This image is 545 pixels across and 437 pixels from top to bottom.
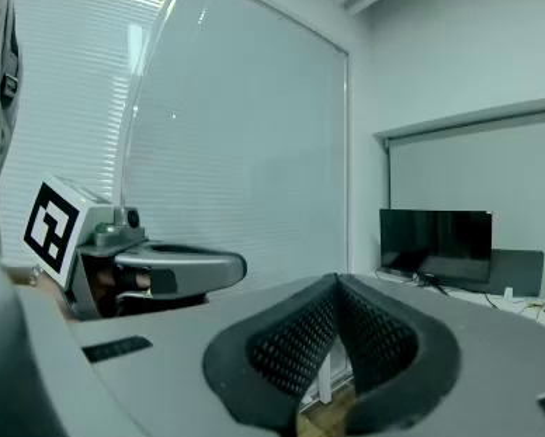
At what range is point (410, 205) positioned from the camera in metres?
1.354

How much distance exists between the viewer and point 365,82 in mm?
1340

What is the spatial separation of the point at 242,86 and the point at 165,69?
0.386 metres

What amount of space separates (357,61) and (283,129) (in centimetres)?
95.1

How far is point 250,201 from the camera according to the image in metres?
1.110

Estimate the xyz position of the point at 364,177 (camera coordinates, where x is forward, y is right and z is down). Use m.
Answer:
(1.413, 0.654, -0.280)

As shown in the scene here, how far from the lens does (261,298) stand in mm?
96

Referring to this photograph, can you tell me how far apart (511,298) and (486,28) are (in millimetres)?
1642

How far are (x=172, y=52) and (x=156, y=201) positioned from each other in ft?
2.232

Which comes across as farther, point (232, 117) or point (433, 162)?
point (433, 162)

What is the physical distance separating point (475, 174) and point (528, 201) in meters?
0.371

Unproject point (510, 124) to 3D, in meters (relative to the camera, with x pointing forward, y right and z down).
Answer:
(0.655, 1.364, -0.485)

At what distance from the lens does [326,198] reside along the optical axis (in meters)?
1.323

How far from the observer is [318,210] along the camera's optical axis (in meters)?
1.300

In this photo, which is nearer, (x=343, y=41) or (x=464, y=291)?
(x=464, y=291)

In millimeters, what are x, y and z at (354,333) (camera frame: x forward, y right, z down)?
(96, 36, 57)

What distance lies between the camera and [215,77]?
0.930m

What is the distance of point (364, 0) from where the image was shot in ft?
3.336

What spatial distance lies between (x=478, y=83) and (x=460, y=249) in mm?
1004

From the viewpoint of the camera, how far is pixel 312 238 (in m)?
1.305

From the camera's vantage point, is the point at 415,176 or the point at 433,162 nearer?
the point at 433,162
